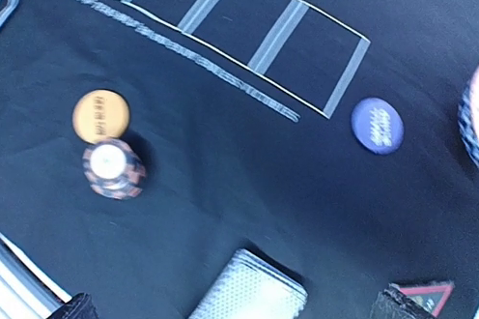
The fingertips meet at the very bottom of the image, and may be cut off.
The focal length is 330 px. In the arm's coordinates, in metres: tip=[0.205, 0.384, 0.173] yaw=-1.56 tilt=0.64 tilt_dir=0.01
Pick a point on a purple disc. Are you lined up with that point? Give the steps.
Purple disc: pixel (377, 122)
Spot straight below the gripper: (235, 252)
Offset right in the image ≈ 0.128 m
Offset up in the image ≈ 0.104 m
Image right, in the arm's axes = (cos(yaw), sin(yaw)) = (cos(-1.56), sin(-1.56)) = (0.011, -1.000)
Image up, in the arm's axes = (-sin(yaw), cos(yaw)) = (1.000, 0.011)
Move = offset right * image right + offset up * image up = 0.128 * (0.011, -1.000) + 0.104 * (1.000, 0.011) = (0.105, -0.127) m
New position = tip + move = (0.205, 0.384) + (0.105, -0.127) = (0.310, 0.257) m
Length of the move = sqrt(0.105^2 + (-0.127)^2) = 0.165 m
Lined up (within 0.02 m)? 0.165 >= 0.02, so no
